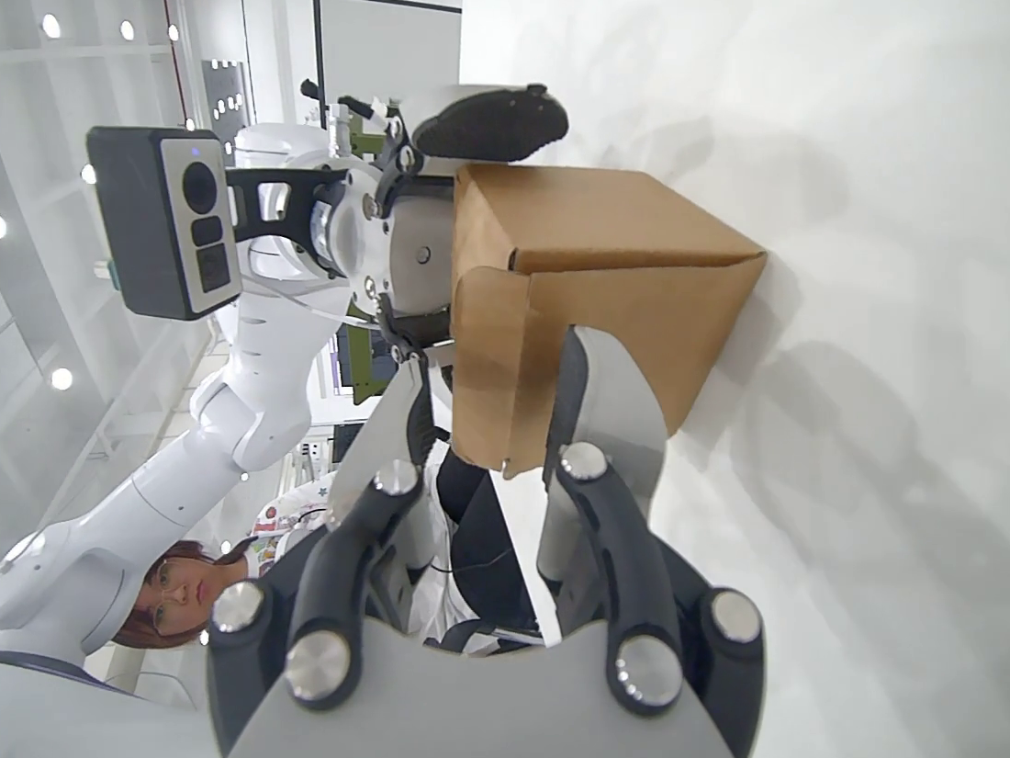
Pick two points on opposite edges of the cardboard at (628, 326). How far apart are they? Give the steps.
Actual size ≈ 9.5 cm
Edges: (452, 318), (730, 331)
Apparent size = sqrt((730 - 452)^2 + (331 - 318)^2) = 278 px
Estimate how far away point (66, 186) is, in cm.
369.6
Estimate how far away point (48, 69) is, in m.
3.35
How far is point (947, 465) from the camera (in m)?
0.09
